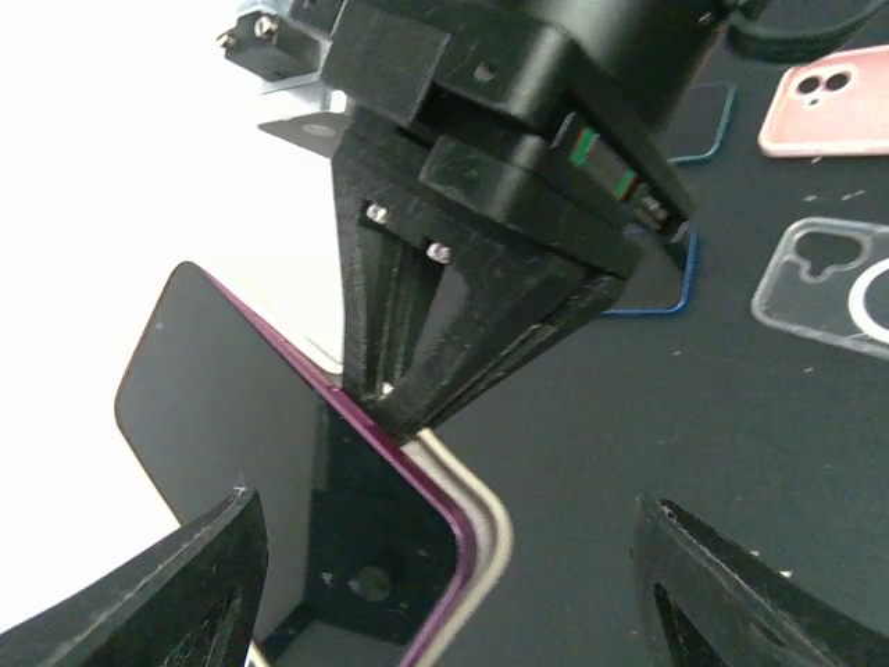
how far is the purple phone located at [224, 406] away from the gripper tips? 10.2 cm.
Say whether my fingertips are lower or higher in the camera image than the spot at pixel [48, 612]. Higher.
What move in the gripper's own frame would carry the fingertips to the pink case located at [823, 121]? Right by 25.7 cm / up by 4.4 cm / forward by 33.6 cm.
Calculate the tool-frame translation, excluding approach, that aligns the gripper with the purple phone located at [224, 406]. Left by 7.1 cm / down by 2.2 cm.
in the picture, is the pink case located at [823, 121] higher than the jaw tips Yes.
